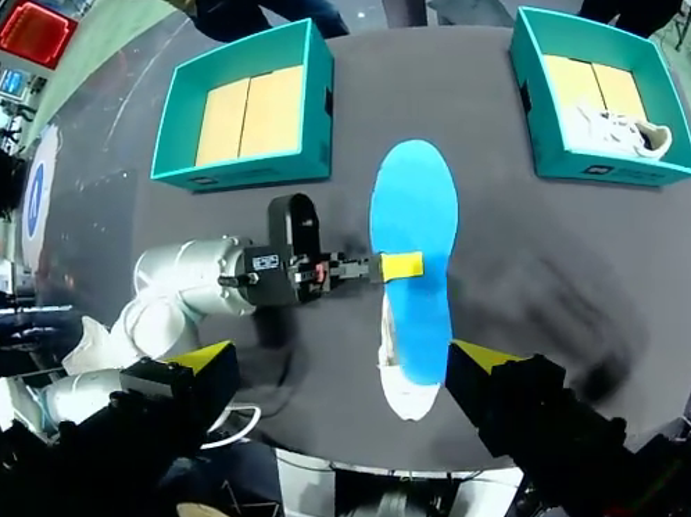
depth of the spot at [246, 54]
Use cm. Depth: 51.4 centimeters.
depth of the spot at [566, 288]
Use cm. Depth: 43.0 centimeters.
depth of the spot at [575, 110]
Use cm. Depth: 36.2 centimeters.
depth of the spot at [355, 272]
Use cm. Depth: 26.9 centimeters.
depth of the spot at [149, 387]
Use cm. Depth: 6.2 centimeters.
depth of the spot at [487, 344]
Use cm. Depth: 47.4 centimeters.
